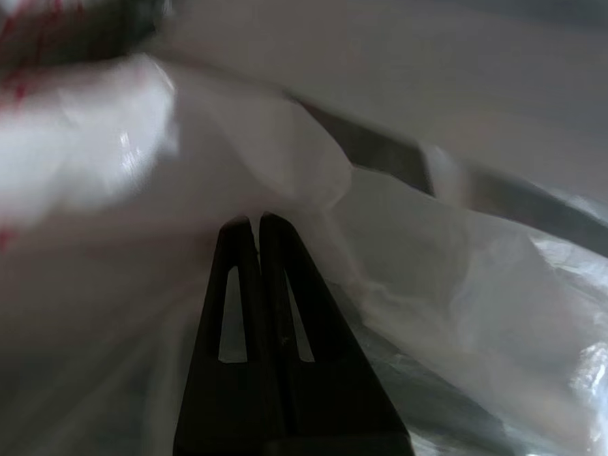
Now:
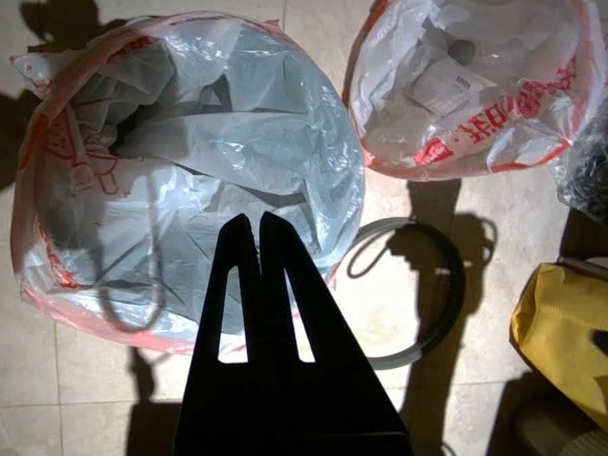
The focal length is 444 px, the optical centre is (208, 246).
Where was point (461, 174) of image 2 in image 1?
out of view
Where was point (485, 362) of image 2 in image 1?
out of view
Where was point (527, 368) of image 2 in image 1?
out of view
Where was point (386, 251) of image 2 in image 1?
out of view
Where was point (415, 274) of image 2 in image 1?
out of view
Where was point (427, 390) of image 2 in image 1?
out of view
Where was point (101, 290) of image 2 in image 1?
out of view
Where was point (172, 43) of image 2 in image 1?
out of view
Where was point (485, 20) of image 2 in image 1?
out of view
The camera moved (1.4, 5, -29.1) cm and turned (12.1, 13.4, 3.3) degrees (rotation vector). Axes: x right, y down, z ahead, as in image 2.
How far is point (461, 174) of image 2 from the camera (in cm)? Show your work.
In image 1: out of view, so can't triangulate
Depth by eye ≈ 43.2 cm
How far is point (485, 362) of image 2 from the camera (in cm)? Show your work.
In image 1: out of view, so can't triangulate
Depth by eye ≈ 77.7 cm
